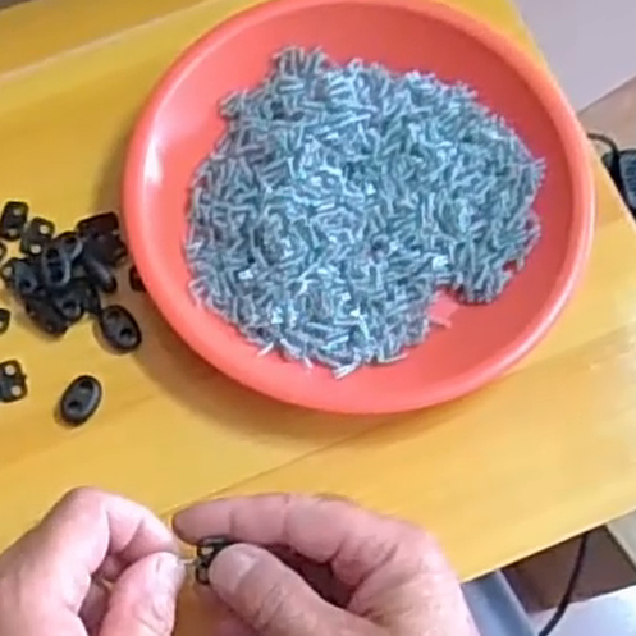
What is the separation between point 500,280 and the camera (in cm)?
44.5

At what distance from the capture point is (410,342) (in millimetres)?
433

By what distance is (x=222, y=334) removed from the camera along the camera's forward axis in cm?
41.4

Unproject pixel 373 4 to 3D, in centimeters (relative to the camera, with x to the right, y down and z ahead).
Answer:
(2.3, -13.9, 47.0)

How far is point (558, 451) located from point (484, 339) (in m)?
0.058

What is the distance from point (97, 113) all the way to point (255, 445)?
0.571ft

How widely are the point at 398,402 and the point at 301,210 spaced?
9.2 cm

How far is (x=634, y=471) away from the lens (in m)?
0.425

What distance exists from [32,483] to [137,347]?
0.245 feet

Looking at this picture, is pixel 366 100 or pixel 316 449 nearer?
pixel 316 449

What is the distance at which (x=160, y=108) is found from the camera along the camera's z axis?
1.465 ft

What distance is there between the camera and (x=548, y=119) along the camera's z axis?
45.9 centimetres

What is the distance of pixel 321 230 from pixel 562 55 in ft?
3.294

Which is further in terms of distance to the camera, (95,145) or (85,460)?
(95,145)

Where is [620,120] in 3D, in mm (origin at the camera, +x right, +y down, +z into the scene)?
(233, -149, 821)

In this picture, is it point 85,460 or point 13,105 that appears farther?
point 13,105

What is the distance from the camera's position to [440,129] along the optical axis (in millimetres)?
459

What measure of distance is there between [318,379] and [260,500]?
7.8 cm

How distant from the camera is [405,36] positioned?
474mm

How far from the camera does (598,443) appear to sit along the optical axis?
1.411 feet

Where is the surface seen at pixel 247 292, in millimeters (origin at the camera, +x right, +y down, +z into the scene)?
(-30, -10, 423)
